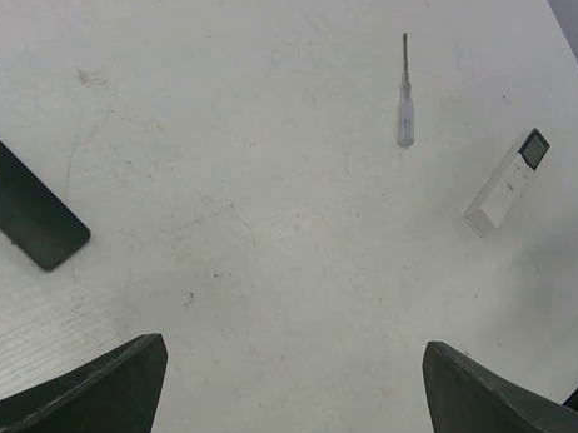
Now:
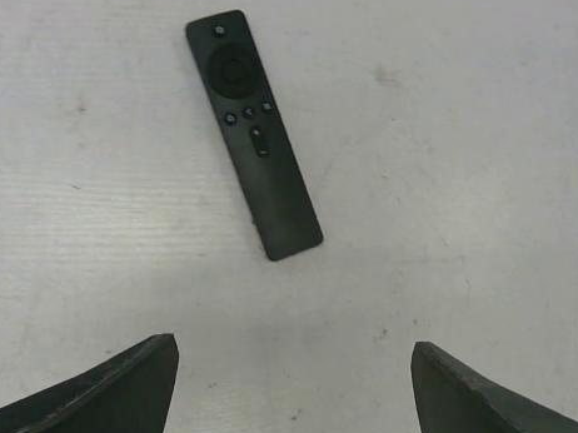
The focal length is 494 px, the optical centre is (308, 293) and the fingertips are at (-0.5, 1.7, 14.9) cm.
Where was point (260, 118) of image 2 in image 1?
out of view
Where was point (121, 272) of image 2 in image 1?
out of view
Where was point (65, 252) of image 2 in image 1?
out of view
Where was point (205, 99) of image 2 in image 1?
out of view
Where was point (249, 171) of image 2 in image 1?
out of view
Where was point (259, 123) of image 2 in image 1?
out of view
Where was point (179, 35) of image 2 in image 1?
out of view
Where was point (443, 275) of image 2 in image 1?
[222, 227]
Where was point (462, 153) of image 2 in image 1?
[189, 121]
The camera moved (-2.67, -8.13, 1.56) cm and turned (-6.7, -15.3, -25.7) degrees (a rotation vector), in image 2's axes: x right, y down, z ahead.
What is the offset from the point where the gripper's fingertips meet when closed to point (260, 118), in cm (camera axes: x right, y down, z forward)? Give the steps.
Match in image 1: out of view, so can't triangulate
Depth by eye ≈ 30.1 cm
Right of the camera = (x - centre x) * depth / focal length = (260 - 308) * 30.1 / 494 = -2.9 cm
Down from the camera = (y - centre y) * depth / focal length = (118 - 293) * 30.1 / 494 = -10.7 cm
Offset = (right, down, depth) - fingertips = (-2.9, -10.7, 30.1) - (-0.5, 1.7, 14.9) = (-2.4, -12.4, 15.2) cm
Between the fingers? no
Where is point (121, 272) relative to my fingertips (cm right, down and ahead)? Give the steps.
Match in image 1: out of view, so can't triangulate
Depth by eye ≈ 29.9 cm
Right of the camera = (x - centre x) * depth / focal length = (121 - 308) * 29.9 / 494 = -11.3 cm
Down from the camera = (y - centre y) * depth / focal length = (272 - 293) * 29.9 / 494 = -1.3 cm
Offset = (right, down, depth) - fingertips = (-11.3, -1.3, 29.9) - (-0.5, 1.7, 14.9) = (-10.8, -3.0, 15.0) cm
Between the fingers? no
